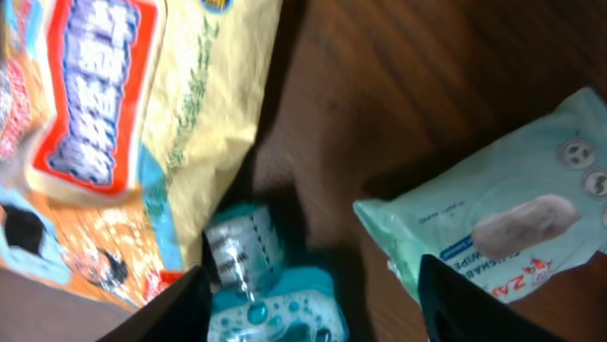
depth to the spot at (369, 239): 17.7 cm.
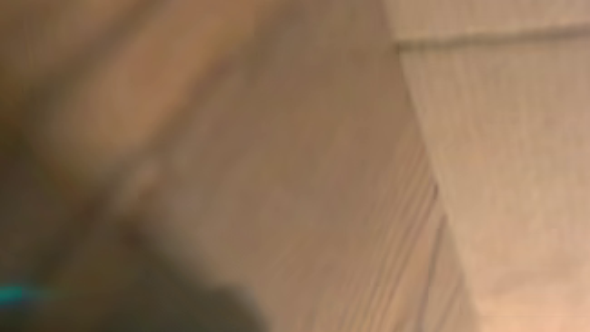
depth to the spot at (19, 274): 12.1 cm.
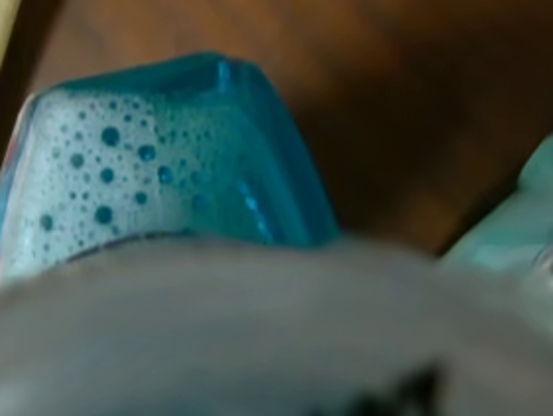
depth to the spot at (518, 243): 16.2 cm.
